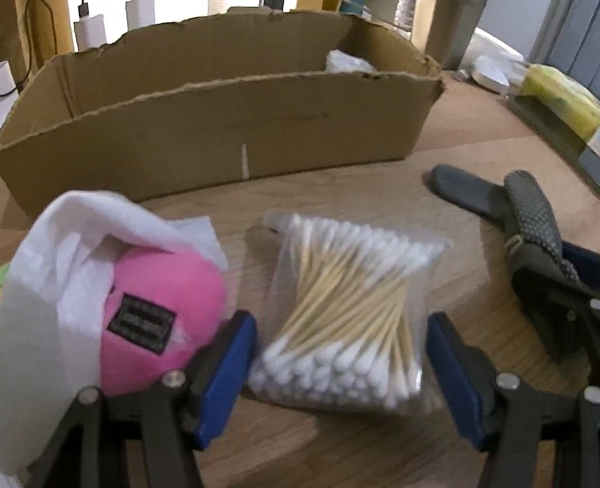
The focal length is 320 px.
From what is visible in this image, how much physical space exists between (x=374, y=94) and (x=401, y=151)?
0.192ft

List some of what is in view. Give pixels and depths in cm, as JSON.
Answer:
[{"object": "pink plush", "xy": [159, 313], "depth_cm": 9.9}, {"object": "open cardboard box", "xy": [217, 133], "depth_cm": 14.2}]

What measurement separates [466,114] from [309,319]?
26.1cm

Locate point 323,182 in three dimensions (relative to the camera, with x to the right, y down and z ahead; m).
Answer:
(0.013, -0.036, 0.183)

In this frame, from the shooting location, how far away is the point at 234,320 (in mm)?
110

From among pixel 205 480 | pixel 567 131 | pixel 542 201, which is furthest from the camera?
pixel 567 131

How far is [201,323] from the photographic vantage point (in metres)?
0.103

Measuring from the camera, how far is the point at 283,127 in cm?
15.1

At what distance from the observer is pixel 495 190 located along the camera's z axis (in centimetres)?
17.5

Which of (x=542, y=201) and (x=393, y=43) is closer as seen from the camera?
(x=542, y=201)

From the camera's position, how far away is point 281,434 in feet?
0.341

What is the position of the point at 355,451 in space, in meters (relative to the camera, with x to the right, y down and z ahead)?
(0.019, 0.079, 0.100)

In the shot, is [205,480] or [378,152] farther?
[378,152]

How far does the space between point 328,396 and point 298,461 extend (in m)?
0.033

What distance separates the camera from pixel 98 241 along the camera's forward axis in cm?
9.8

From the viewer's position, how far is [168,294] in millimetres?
104

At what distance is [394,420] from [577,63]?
7.356 feet

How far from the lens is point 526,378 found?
0.113m
